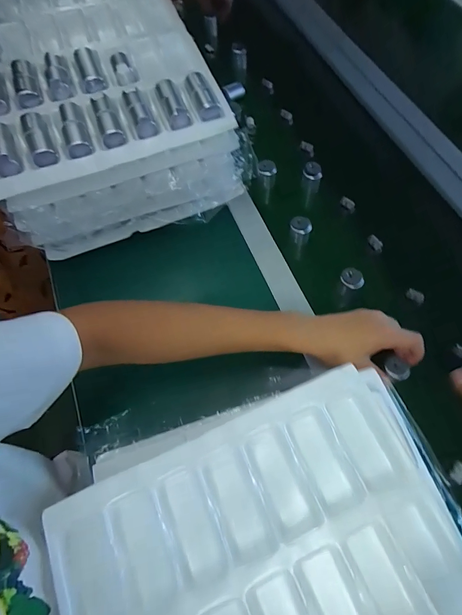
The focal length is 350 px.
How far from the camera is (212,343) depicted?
40.0 cm

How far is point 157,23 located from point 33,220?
0.38m

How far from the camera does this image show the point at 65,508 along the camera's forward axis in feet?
1.02

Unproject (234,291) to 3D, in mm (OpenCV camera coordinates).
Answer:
(9, -28, 641)

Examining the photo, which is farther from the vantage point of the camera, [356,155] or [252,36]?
[252,36]

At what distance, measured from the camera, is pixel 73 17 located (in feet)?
2.05

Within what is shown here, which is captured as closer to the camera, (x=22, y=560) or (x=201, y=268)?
(x=22, y=560)

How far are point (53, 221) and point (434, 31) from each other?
4.319ft

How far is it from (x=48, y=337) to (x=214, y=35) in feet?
2.83

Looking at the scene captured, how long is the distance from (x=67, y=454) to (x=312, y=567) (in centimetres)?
40.5

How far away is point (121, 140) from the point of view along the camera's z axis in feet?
1.58

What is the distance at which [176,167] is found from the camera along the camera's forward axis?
49.7 cm

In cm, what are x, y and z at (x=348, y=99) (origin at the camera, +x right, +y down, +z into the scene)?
(26.1, -45.6, 77.6)

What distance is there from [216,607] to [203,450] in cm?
12.1

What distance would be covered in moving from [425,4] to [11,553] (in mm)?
1586

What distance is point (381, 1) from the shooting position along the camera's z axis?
1205 mm

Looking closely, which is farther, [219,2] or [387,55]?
[387,55]

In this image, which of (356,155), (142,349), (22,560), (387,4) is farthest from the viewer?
(387,4)

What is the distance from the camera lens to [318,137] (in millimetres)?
809

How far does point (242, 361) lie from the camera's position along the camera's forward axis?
479mm

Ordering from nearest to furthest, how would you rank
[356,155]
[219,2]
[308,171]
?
[308,171]
[356,155]
[219,2]

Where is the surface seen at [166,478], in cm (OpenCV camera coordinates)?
(-5.9, 16.0, 32.2)

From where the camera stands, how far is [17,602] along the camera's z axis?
0.26 metres
